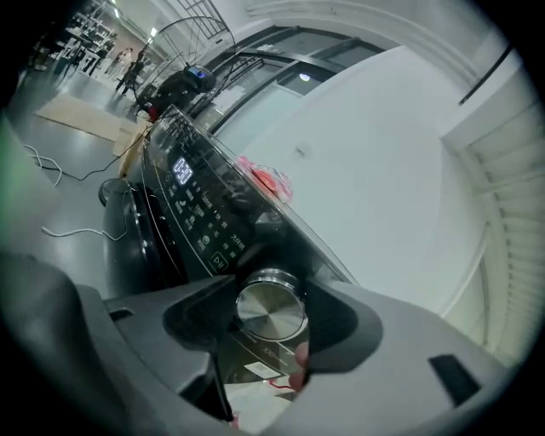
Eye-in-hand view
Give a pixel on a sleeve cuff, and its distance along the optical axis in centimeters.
Not found
What is the distance between point <316, 132> and point <329, 220>, measured point to point?
66.9 centimetres
Of point <347, 237> and the round silver dial, which has the smaller depth?
The round silver dial
